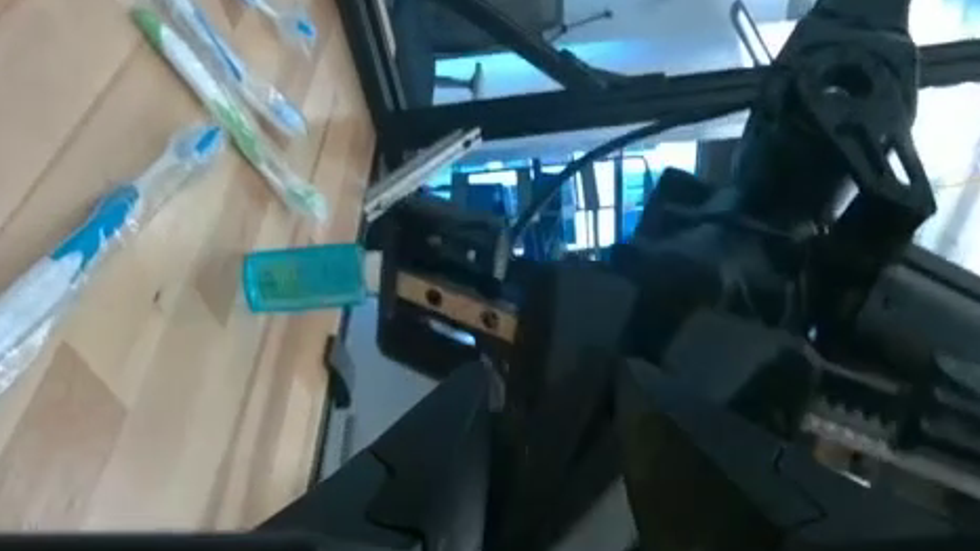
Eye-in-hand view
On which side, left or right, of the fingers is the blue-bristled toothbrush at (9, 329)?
Left.
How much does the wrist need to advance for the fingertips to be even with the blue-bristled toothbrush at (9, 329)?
9.2 centimeters.
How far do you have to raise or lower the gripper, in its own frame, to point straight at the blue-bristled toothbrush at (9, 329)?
Down by 3.7 centimeters.
